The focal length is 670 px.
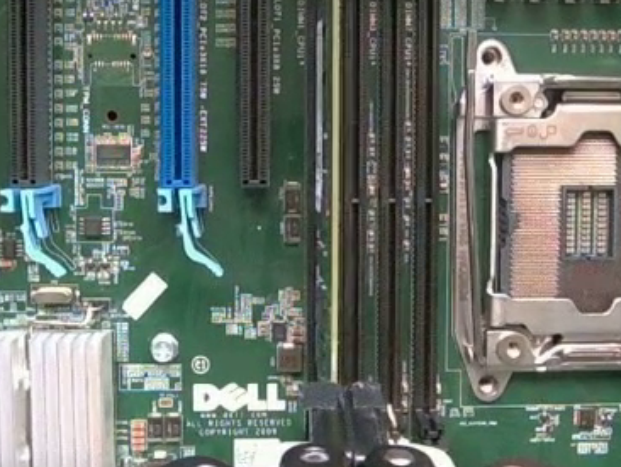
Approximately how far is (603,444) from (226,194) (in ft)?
0.435

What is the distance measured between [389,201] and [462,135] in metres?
0.028

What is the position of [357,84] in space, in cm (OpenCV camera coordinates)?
(1.3, -4.2, 18.4)

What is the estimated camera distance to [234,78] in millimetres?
185

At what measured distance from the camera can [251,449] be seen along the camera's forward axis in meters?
0.198

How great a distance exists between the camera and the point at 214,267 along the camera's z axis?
17.3 cm

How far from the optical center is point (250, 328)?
0.634ft

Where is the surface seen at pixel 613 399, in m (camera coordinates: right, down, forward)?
(0.089, 0.049, 0.201)

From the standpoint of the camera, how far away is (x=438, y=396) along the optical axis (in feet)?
0.645

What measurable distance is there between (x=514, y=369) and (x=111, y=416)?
0.114 m

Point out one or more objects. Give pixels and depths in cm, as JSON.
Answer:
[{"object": "motherboard", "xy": [134, 321], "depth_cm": 19.2}, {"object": "empty processor socket", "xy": [587, 209], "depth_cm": 19.2}]

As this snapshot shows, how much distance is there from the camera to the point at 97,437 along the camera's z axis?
18.6 cm

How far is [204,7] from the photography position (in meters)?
0.182

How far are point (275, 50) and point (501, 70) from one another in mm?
64

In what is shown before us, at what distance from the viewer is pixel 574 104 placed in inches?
7.30
